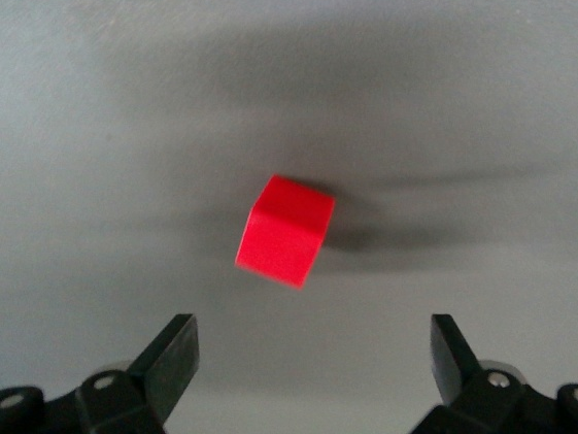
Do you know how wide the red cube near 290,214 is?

Close to 35 mm.

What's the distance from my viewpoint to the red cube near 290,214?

185 mm, roughly.

